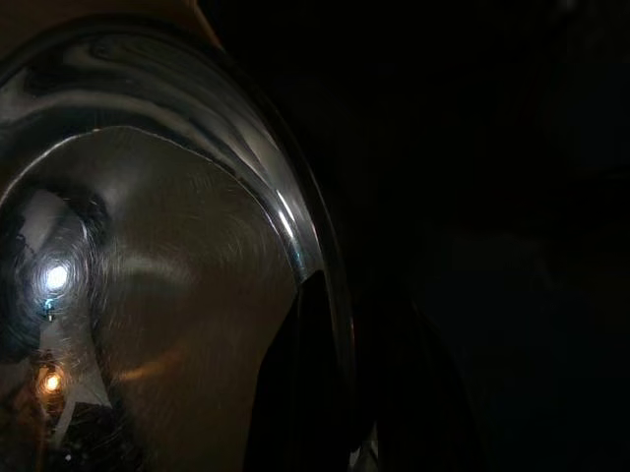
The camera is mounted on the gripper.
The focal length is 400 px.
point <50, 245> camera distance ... 0.150 meters.
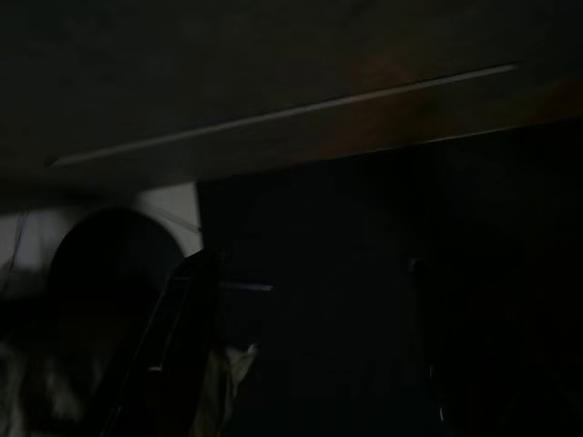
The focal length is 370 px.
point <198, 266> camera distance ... 0.090 meters.
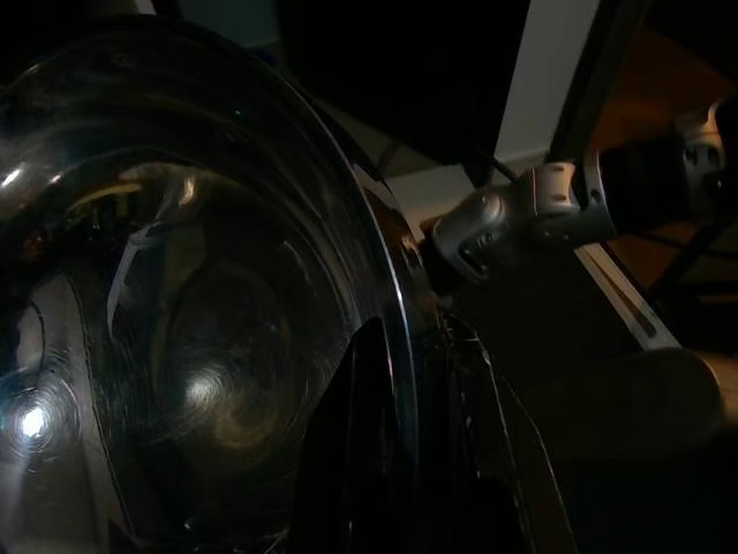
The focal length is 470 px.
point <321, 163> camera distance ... 0.091 meters.
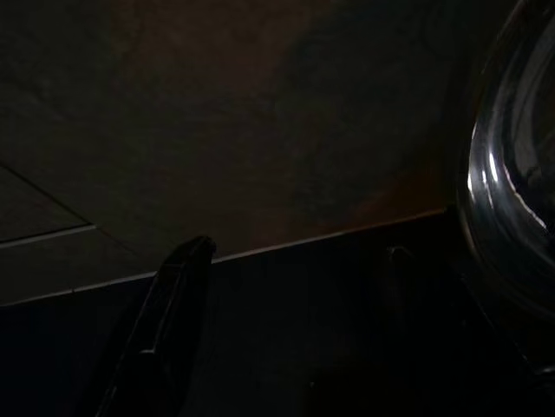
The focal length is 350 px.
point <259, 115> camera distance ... 0.312 meters.
